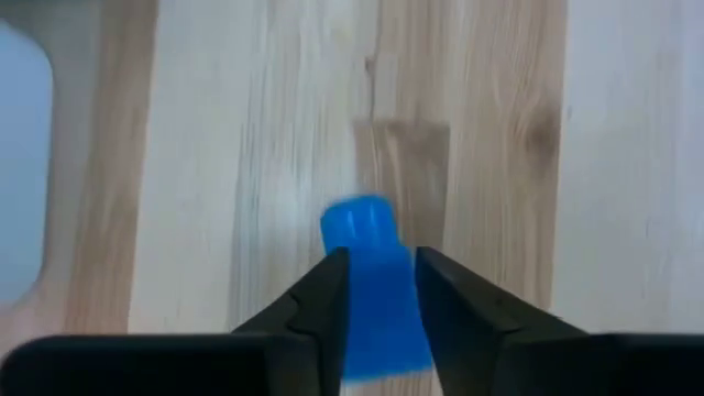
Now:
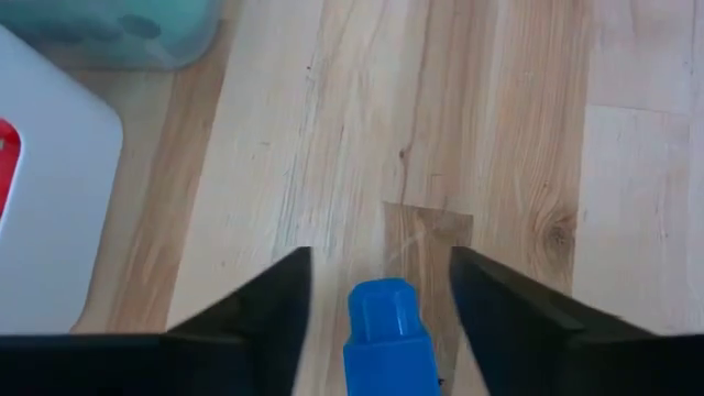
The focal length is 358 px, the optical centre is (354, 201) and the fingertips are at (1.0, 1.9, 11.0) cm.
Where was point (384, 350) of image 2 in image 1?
[361, 264]
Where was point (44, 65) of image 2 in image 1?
out of view
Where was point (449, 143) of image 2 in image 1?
[418, 46]
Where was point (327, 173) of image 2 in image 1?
[287, 95]
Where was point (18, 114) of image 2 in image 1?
out of view
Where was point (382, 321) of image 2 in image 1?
[356, 235]
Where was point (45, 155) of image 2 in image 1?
out of view
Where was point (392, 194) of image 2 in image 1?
[360, 110]
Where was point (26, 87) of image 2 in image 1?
out of view
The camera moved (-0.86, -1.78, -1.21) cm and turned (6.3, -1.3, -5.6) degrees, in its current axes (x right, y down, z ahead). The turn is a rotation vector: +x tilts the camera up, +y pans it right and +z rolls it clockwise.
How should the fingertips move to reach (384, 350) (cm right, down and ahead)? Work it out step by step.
Match in image 1: (361, 264)
Lens distortion: small
Corrected for the turn = (361, 264) rotated by (-6.3, 1.3, 5.6) degrees = (361, 306)
Shift in y = 306 − 350 = -44 px
Pixels from centre = 306 − 201 = 105 px
Depth = (focal length × move down − pixels from centre × move ahead) ÷ shift = (358 × (-1.78) − 105 × (-1.21)) ÷ (-44) = (-637.24 − (-127.05)) ÷ (-44) = -510.19 ÷ (-44) = 11.6 cm
Right of the camera = (x − centre x) × depth ÷ focal length = (384 − 354) × 11.6 ÷ 358 = 1.0 cm
Down from the camera = (y − centre y) × depth ÷ focal length = (350 − 201) × 11.6 ÷ 358 = 4.8 cm
Offset = (right, down, depth) − fingertips = (1.0, 4.8, 11.6) − (1.0, 1.9, 11.0) = (0.0, 2.9, 0.6) cm
Between the fingers? no
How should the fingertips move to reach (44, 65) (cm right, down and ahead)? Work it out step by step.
Match in image 1: out of view, so can't triangulate
Estimated depth ≈ 13.3 cm
Right of the camera ≈ -11.7 cm
Down from the camera ≈ -5.1 cm
Offset = (right, down, depth) − fingertips = (-11.7, -5.1, 13.3) − (1.0, 1.9, 11.0) = (-12.7, -7.0, 2.3) cm
Between the fingers? no
